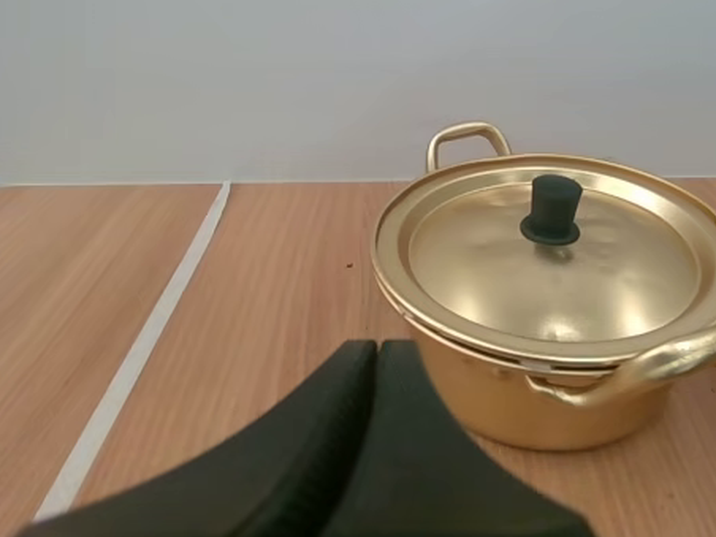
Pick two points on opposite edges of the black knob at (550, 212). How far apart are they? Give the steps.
True size ≈ 3.2 cm
Edge pixels: (548, 244), (553, 175)
Size in the image = sqrt((553 - 548)^2 + (244 - 175)^2) = 69 px
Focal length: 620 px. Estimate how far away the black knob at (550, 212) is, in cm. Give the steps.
Distance from the camera = focal length * true size / size in the image = 620 * 3.2 / 69 = 28.8 cm
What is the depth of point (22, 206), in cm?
46.6
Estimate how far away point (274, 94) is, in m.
0.462
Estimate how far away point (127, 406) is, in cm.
29.8
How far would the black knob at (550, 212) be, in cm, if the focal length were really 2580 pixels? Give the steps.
Distance from the camera = focal length * true size / size in the image = 2580 * 3.2 / 69 = 119.7 cm
